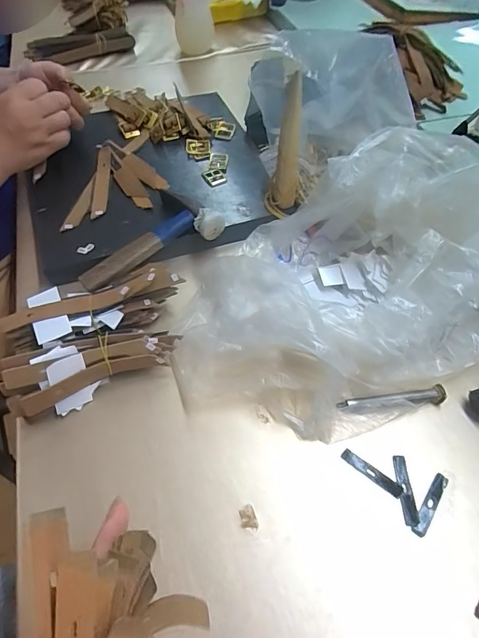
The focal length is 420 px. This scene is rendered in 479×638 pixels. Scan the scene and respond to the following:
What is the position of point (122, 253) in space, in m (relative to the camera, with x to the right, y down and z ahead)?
(-0.123, -0.070, 0.439)

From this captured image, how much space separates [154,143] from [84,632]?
543mm

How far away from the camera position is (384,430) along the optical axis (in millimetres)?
362

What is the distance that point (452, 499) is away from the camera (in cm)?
33.1

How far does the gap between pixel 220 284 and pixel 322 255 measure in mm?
126

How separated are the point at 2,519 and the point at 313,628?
95.7cm

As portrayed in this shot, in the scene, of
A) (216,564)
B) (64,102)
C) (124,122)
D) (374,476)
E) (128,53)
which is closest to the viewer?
(216,564)

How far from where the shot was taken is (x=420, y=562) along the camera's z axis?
0.308 metres

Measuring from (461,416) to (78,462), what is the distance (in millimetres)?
339

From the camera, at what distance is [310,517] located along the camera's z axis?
32.6cm

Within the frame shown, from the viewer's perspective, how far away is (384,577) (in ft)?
0.995

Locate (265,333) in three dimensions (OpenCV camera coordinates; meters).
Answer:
(0.022, 0.012, 0.344)

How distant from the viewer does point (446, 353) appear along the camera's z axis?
36.4cm

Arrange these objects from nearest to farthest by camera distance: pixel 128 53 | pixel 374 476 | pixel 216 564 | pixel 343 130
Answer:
1. pixel 216 564
2. pixel 374 476
3. pixel 343 130
4. pixel 128 53

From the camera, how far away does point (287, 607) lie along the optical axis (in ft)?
0.948

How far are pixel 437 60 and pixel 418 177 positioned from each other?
1.148 feet

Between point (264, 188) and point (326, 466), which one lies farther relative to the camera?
point (264, 188)

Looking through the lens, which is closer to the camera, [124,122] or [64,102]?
[64,102]

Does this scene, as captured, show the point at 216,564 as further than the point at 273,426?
No

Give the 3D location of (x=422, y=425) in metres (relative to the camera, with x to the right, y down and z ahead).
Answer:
(0.160, 0.093, 0.366)

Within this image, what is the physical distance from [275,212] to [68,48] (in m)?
0.545

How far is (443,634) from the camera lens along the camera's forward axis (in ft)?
0.925

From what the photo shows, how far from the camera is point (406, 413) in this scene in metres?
0.370
